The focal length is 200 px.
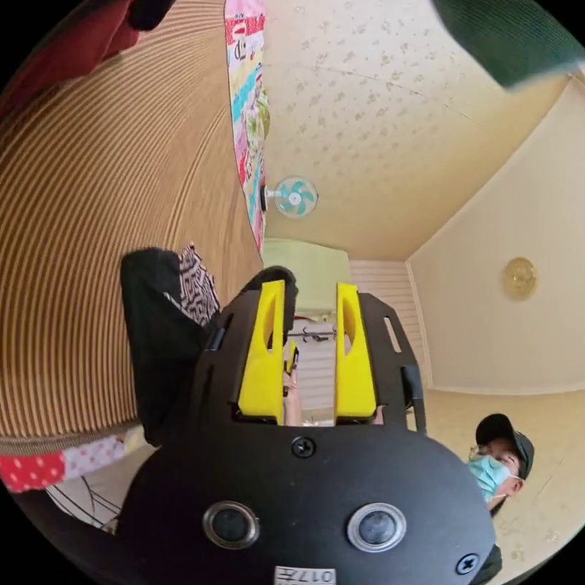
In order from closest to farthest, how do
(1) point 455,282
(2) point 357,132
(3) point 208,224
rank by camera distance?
(3) point 208,224, (2) point 357,132, (1) point 455,282

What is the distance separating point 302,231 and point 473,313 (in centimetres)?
245.1

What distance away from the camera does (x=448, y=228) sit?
7.449 feet

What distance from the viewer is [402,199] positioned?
6.381ft

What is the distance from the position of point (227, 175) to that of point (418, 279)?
3362 millimetres

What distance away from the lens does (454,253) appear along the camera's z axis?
2.222 meters

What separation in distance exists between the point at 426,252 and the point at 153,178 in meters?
3.503

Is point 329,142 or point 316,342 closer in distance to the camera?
point 329,142

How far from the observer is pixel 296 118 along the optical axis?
1.184 m

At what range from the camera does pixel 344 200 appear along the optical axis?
2.010 m

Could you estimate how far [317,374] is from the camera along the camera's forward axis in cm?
263.1

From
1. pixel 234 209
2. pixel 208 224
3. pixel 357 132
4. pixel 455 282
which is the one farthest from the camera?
pixel 455 282

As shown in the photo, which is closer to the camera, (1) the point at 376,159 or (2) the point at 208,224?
(2) the point at 208,224

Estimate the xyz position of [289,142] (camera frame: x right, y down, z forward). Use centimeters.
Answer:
(-4.8, -120.7, 138.3)

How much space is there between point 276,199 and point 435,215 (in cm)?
207.9

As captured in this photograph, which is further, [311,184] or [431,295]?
[431,295]

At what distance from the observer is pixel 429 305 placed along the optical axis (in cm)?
275.8

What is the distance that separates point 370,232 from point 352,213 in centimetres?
49.7

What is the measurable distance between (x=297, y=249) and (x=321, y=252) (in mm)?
357

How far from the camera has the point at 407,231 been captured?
2.485 meters

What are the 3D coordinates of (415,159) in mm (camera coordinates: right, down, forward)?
(1123, -1254, 1438)

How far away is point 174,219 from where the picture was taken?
1.146 ft

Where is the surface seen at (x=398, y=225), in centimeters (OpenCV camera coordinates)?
(139.0, -88.9, 237.2)
